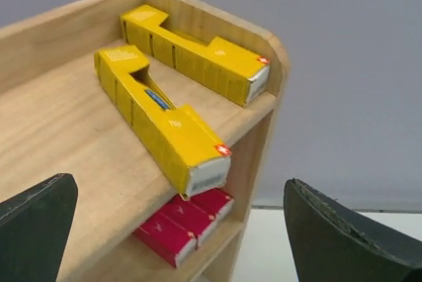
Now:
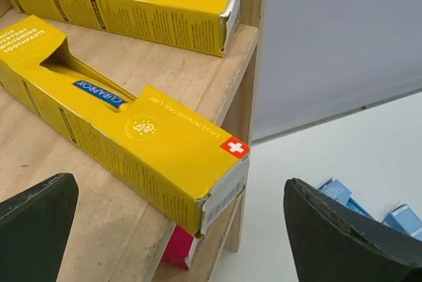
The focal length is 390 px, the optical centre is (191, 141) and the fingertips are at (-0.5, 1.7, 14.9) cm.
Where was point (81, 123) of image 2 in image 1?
[141, 112]
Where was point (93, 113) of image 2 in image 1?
[149, 108]
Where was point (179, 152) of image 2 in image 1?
[189, 141]
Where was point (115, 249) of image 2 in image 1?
[133, 190]
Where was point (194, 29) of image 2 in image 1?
[230, 83]
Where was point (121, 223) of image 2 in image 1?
[142, 178]
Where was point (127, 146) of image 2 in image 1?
[162, 130]
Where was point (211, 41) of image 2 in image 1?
[239, 94]
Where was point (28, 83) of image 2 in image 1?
[118, 82]
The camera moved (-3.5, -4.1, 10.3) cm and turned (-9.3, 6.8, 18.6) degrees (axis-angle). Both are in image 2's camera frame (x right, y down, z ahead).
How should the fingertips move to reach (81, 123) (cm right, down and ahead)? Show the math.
Same point in image 1: (141, 112)
Lens distortion: small
With the camera's turn undone = (141, 112) rotated by (9.3, -6.8, -18.6) degrees = (75, 73)
Disparity in y = 73 − 123 = -50 px
Pixels from centre = 73 − 141 = -68 px
Depth = (focal length × move down − pixels from centre × move ahead) / disparity = (390 × (-4.1) − (-68) × 10.3) / (-50) = (-1599 − (-700.4)) / (-50) = -898.6 / (-50) = 18.0 cm
Right of the camera = (x − centre x) × depth / focal length = (81 − 191) × 18.0 / 390 = -5.1 cm
Down from the camera = (y − centre y) × depth / focal length = (123 − 141) × 18.0 / 390 = -0.8 cm
From the fingertips = (right, down, depth) − fingertips = (-5.1, -0.8, 18.0) − (-0.5, 1.7, 14.9) = (-4.6, -2.5, 3.1) cm
Between the fingers? no
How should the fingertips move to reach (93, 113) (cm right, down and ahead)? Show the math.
Same point in image 1: (149, 108)
Lens distortion: small
With the camera's turn undone = (149, 108) rotated by (9.3, -6.8, -18.6) degrees = (81, 66)
Disparity in y = 66 − 113 = -47 px
Pixels from centre = 66 − 141 = -75 px
Depth = (focal length × move down − pixels from centre × move ahead) / disparity = (390 × (-4.1) − (-75) × 10.3) / (-47) = (-1599 − (-772.5)) / (-47) = -826.5 / (-47) = 17.6 cm
Right of the camera = (x − centre x) × depth / focal length = (93 − 191) × 17.6 / 390 = -4.4 cm
Down from the camera = (y − centre y) × depth / focal length = (113 − 141) × 17.6 / 390 = -1.3 cm
From the fingertips = (right, down, depth) − fingertips = (-4.4, -1.3, 17.6) − (-0.5, 1.7, 14.9) = (-3.9, -3.0, 2.7) cm
Between the fingers? no
